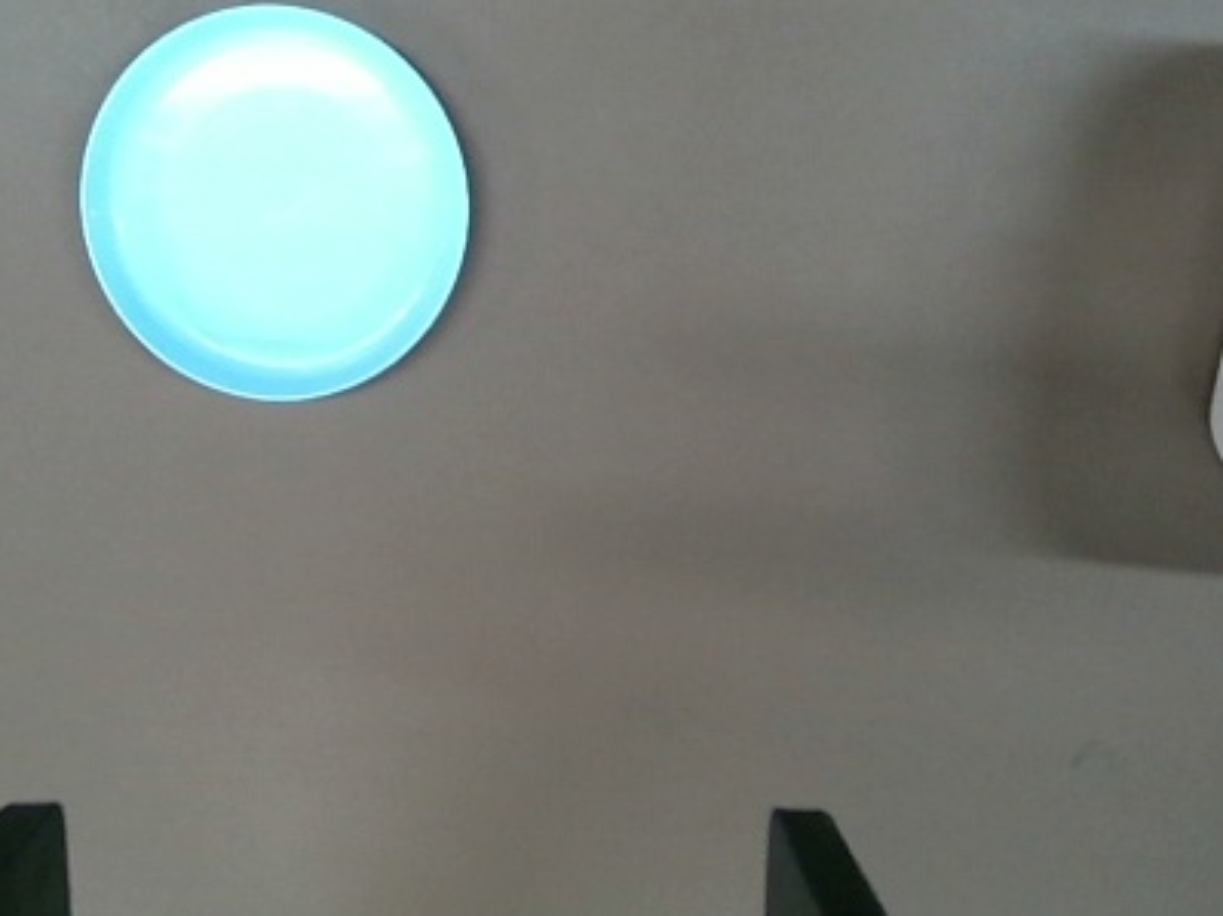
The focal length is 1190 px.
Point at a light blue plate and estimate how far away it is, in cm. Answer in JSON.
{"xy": [274, 185], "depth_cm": 57.5}
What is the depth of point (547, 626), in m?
0.626
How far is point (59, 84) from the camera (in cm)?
57.2
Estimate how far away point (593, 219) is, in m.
0.579
